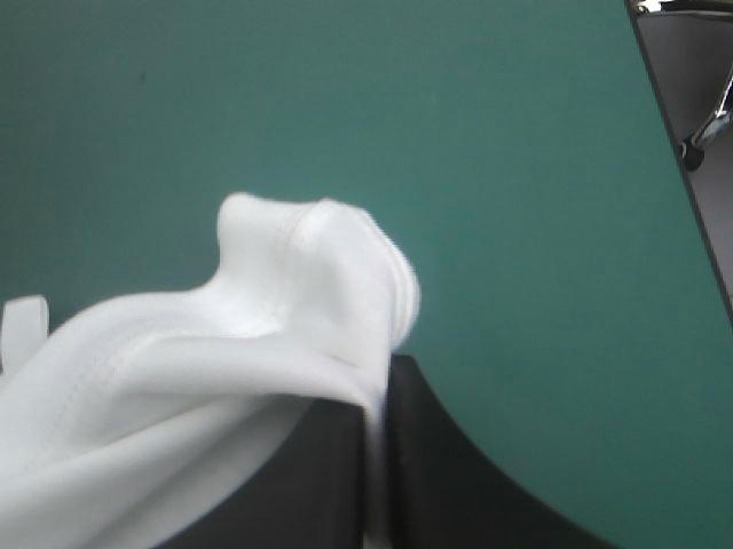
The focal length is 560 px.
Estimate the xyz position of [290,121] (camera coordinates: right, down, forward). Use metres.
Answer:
(-0.023, -0.039, 0.173)

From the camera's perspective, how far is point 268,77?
0.174 m

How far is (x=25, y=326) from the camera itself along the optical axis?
0.489 ft

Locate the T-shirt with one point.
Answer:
[173,390]

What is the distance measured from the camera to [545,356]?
171 mm

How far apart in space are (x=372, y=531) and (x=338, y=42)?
14.0 centimetres

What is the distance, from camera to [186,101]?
0.169 meters

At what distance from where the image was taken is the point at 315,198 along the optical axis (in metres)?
0.169

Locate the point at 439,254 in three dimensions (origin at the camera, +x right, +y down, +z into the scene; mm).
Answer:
(23, 2, 173)

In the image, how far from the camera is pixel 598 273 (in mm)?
180

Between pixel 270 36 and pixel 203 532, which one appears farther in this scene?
pixel 270 36

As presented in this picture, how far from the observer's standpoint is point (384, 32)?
18.3cm

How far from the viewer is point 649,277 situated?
0.182 metres

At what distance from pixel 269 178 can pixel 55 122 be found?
0.061 meters

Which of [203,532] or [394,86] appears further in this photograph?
[394,86]

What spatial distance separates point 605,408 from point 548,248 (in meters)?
0.051

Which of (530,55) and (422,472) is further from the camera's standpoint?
(530,55)

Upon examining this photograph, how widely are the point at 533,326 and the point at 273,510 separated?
0.403 feet
